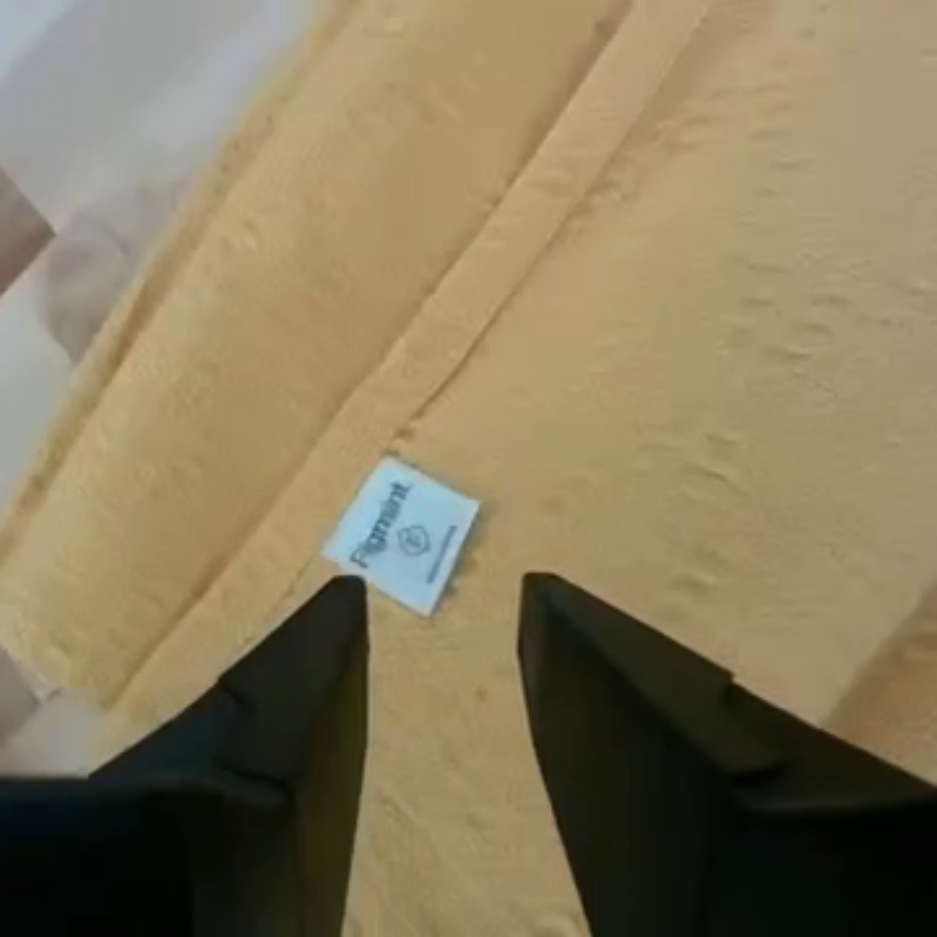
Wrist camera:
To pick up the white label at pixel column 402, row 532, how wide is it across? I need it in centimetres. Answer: 2.9
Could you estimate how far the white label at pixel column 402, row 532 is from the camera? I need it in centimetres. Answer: 19.8
